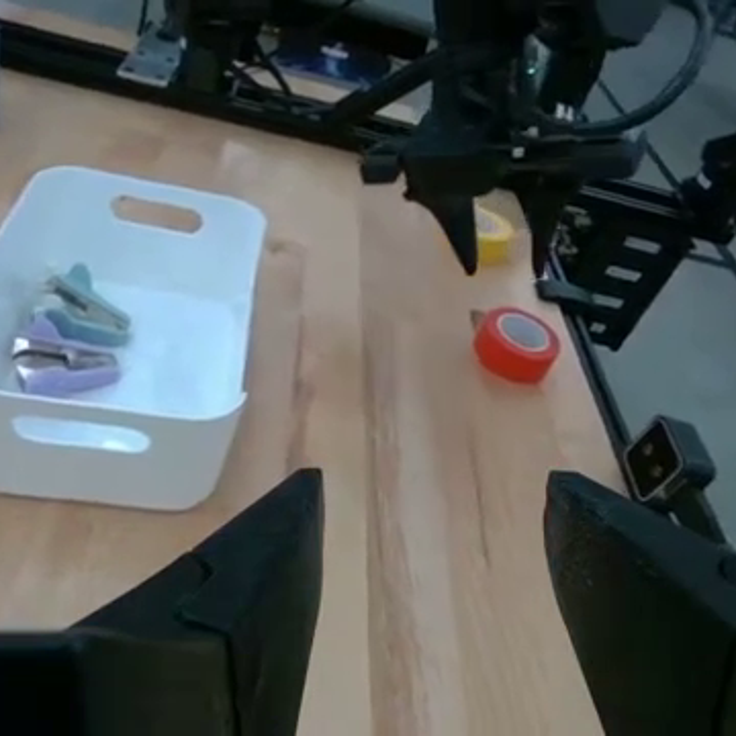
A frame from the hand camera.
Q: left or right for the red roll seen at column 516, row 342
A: Right.
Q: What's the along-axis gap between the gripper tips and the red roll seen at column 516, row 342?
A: 38.0 centimeters.
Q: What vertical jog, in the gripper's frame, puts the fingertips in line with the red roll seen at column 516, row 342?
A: 9.1 centimeters down.
